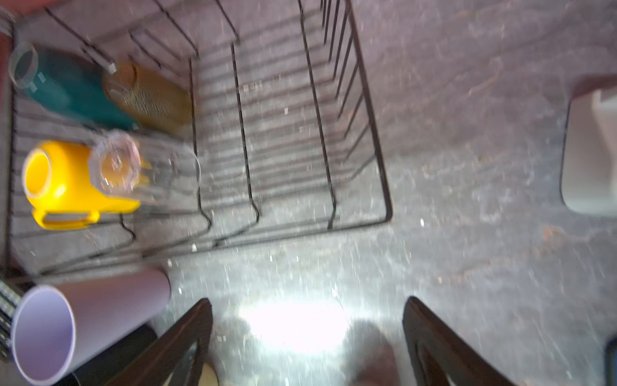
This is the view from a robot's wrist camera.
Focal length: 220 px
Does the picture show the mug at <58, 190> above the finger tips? yes
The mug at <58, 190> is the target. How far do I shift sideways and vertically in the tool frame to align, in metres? left by 0.274 / down by 0.021
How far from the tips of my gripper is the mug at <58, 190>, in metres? 0.312
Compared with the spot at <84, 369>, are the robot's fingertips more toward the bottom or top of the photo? top
